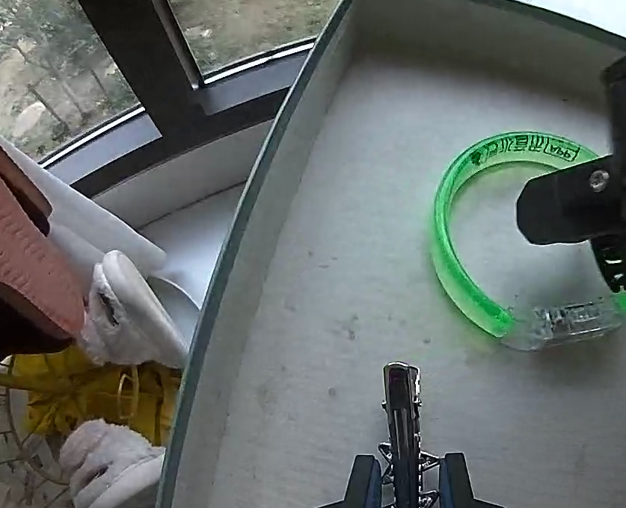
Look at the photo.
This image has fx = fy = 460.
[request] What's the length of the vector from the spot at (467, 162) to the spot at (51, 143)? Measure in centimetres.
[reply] roughly 171.5 centimeters
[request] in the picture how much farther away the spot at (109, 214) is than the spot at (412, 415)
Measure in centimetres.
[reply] roughly 51.5 centimeters
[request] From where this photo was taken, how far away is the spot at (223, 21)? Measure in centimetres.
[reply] roughly 151.3 centimeters
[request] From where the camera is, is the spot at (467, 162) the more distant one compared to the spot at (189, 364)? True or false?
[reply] true
